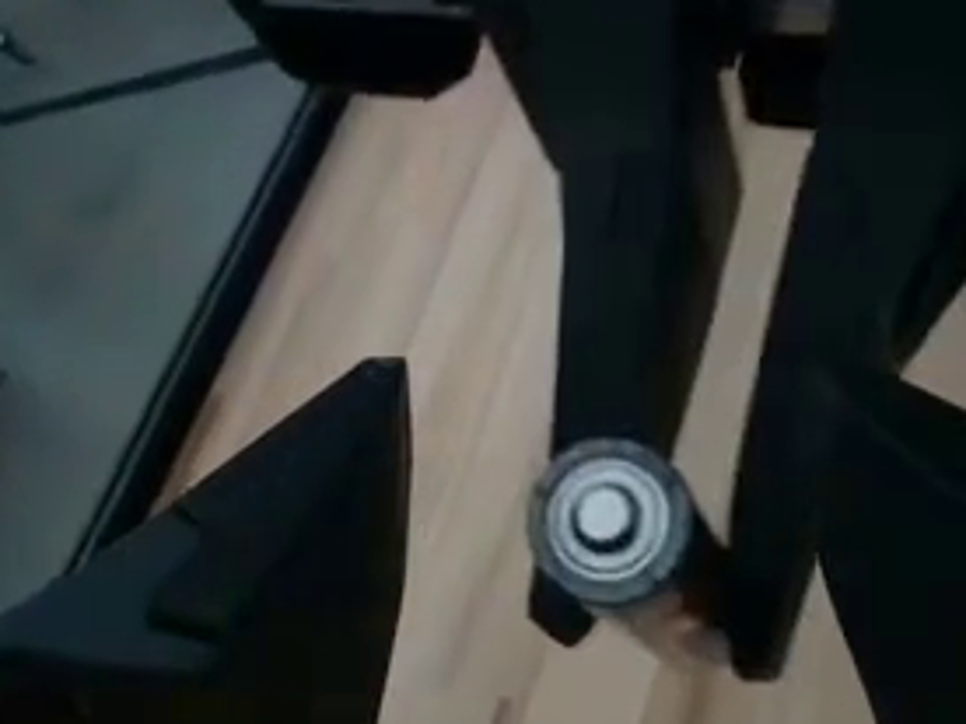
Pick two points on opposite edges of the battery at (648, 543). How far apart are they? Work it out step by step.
Physical size ≈ 1.2 cm
Edge pixels: (599, 617), (685, 489)
Size in pixels = √((685 - 599)² + (617 - 489)²) = 154 px
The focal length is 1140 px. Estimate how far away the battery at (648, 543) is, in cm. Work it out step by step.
Distance from the camera = focal length × physical size / size in pixels = 1140 × 1.2 / 154 = 8.9 cm
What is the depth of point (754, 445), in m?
0.11
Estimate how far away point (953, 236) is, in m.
0.12
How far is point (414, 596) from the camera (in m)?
0.41
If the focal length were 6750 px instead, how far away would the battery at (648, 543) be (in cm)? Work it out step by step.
Distance from the camera = focal length × physical size / size in pixels = 6750 × 1.2 / 154 = 52.6 cm
